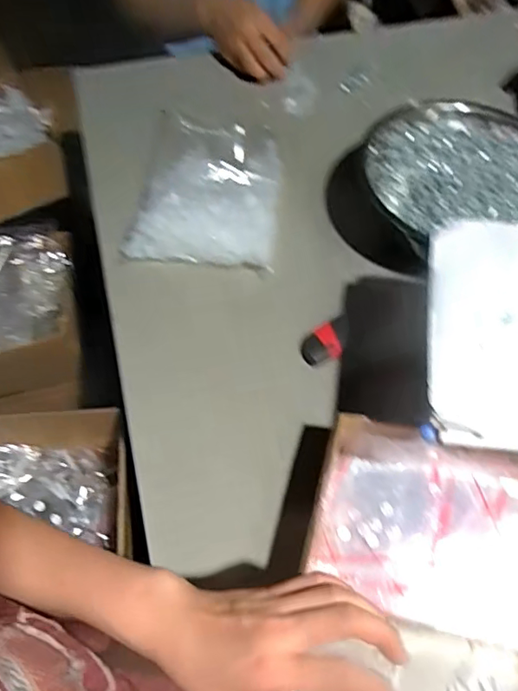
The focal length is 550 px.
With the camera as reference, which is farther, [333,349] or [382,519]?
[333,349]

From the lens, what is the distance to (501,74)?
916 millimetres

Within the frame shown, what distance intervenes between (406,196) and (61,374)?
0.63 m

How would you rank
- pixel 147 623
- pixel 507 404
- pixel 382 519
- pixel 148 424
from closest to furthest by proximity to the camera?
pixel 147 623 → pixel 507 404 → pixel 382 519 → pixel 148 424

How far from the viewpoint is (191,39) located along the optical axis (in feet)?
3.18

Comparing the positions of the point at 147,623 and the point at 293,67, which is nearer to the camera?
the point at 147,623

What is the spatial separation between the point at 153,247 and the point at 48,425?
0.815 ft

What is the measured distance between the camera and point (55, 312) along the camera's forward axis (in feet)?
3.33

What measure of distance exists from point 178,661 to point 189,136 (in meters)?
0.68

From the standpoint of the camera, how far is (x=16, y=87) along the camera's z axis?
1165 millimetres

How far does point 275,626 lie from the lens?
1.014ft

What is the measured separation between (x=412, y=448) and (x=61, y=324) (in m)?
0.64

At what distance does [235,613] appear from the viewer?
0.33 meters

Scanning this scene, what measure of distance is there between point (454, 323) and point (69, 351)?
2.266 feet

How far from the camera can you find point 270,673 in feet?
0.97

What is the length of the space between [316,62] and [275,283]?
14.94 inches

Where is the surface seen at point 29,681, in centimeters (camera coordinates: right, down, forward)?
(-12.5, 18.5, 26.8)

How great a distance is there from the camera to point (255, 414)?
609 mm

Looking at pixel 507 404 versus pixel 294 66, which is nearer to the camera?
pixel 507 404

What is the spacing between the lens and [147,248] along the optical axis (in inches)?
27.87

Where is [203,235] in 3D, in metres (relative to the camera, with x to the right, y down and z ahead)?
(-0.060, -0.108, 0.690)

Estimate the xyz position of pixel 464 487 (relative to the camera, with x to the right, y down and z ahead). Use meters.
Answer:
(0.200, 0.142, 0.497)

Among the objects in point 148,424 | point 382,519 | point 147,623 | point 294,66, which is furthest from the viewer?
point 294,66
